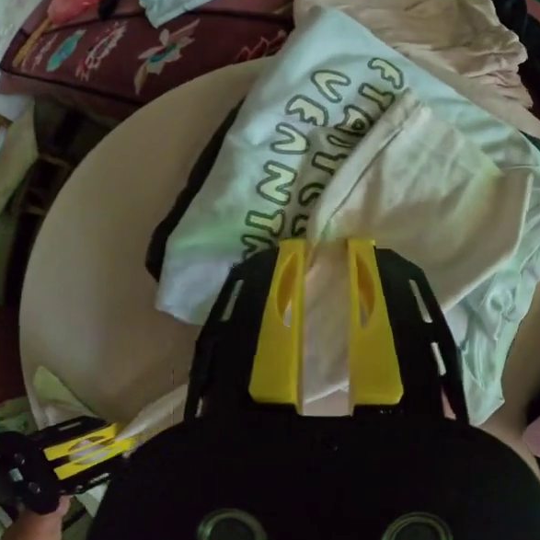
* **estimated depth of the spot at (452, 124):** 3.9 inches
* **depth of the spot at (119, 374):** 8.6 inches
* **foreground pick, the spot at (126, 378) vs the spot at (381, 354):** The spot at (381, 354)
